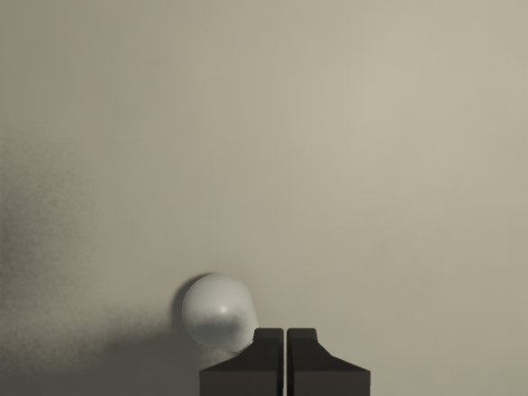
how far is the bulb off the gripper centerline, left or right? (Unit: millimeters) 30 millimeters to the left
The spot at (512, 133) — how much sideways and how much up or down to line up? (Unit: millimeters) 120 millimeters to the right, 65 millimeters up
I need the distance from the fingertips to the spot at (68, 259). (Unit: millimeters) approximately 143 millimeters
How far to go forward till I'm level with the spot at (512, 133)? (Unit: millimeters) approximately 93 millimeters
What forward advance puts the fingertips level with the bulb? (Unit: millimeters) approximately 54 millimeters
